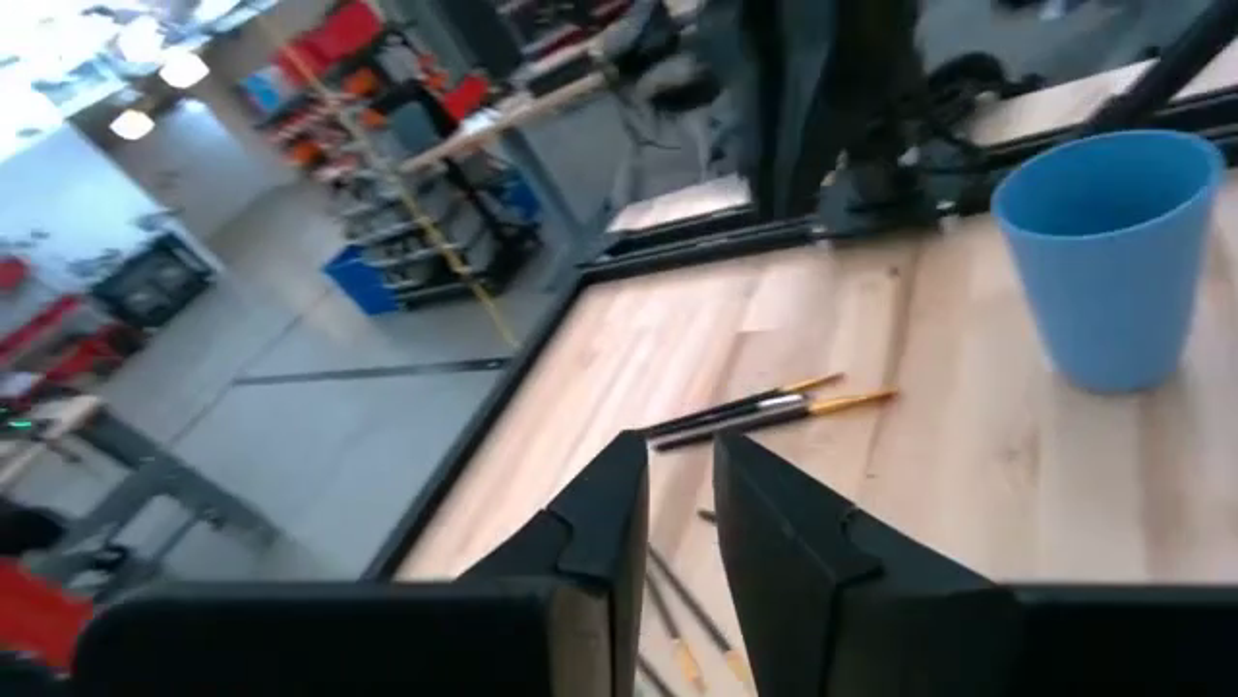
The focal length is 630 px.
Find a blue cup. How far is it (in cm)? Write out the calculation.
Pixel: (1103, 206)
Endpoints: (1066, 377), (1119, 133)
Apparent size = sqrt((1119 - 1066)**2 + (377 - 133)**2) = 250 px
Physical size ~ 13.2 cm
Distance = focal length * physical size / apparent size = 630 * 13.2 / 250 = 33.3 cm
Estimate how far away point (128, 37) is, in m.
4.891
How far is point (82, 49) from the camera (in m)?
4.790
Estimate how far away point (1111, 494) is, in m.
0.311
